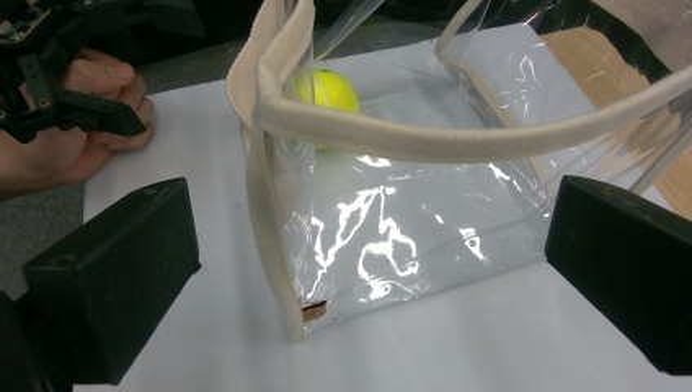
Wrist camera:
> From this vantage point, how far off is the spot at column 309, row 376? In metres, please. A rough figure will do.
Measured from the camera, the spot at column 309, row 376 is 0.25 metres away.
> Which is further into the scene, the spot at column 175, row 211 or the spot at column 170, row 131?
As for the spot at column 175, row 211 and the spot at column 170, row 131, the farther away is the spot at column 170, row 131.
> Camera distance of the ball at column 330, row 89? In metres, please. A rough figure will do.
The range from the camera to the ball at column 330, row 89 is 0.29 metres.
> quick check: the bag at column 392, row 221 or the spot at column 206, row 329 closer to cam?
Depth-wise, of the bag at column 392, row 221 and the spot at column 206, row 329, the nearer is the spot at column 206, row 329.
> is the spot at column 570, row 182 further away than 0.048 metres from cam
yes
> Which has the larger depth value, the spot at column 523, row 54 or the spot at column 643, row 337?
As for the spot at column 523, row 54 and the spot at column 643, row 337, the farther away is the spot at column 523, row 54.
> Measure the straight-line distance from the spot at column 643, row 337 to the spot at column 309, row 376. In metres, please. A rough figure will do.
The distance of the spot at column 643, row 337 from the spot at column 309, row 376 is about 0.22 metres.
